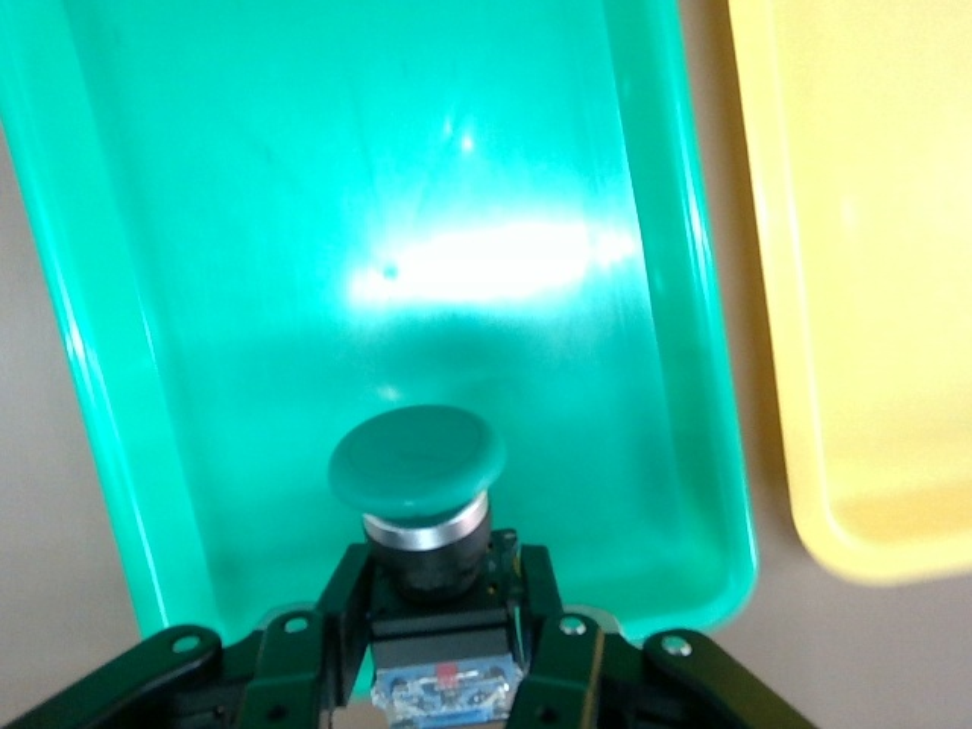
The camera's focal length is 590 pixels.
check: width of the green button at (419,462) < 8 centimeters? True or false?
true
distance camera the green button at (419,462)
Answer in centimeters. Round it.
13 centimeters
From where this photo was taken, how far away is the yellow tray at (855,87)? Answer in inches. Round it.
10 inches
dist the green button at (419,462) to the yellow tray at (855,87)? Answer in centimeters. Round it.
24 centimeters
